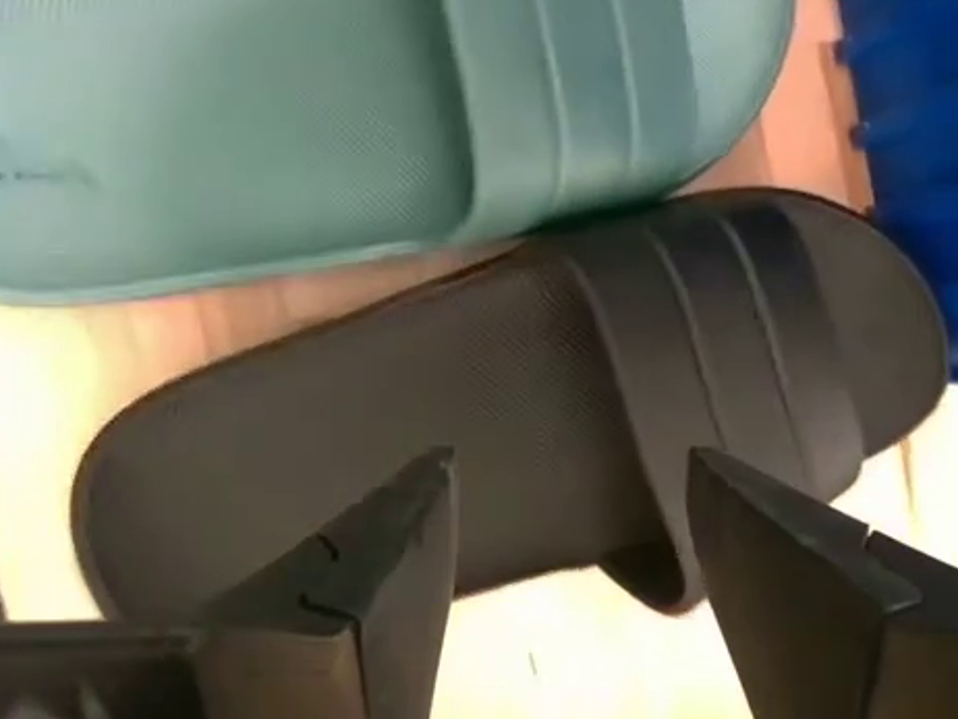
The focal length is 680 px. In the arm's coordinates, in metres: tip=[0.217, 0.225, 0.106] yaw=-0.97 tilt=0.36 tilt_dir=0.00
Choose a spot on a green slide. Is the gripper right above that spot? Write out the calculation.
Green slide: pixel (322, 114)
Spot straight below the gripper: (496, 405)
Gap right in the picture ≈ -0.049 m
Gap up in the picture ≈ 0.083 m
Picture right, in the arm's axes = (cos(yaw), sin(yaw)) = (cos(-0.97), sin(-0.97)) = (0.565, -0.825)
Picture up, in the arm's axes = (-sin(yaw), cos(yaw)) = (0.825, 0.565)
Move = gap right · picture right + gap up · picture up = -0.049 · (0.565, -0.825) + 0.083 · (0.825, 0.565) = (0.041, 0.087) m
Goal = tip + move = (0.217, 0.225) + (0.041, 0.087) = (0.258, 0.312) m
Length of the move = √(0.041² + 0.087²) = 0.096 m
Lined up (within 0.02 m)? 0.096 ≥ 0.02, so no
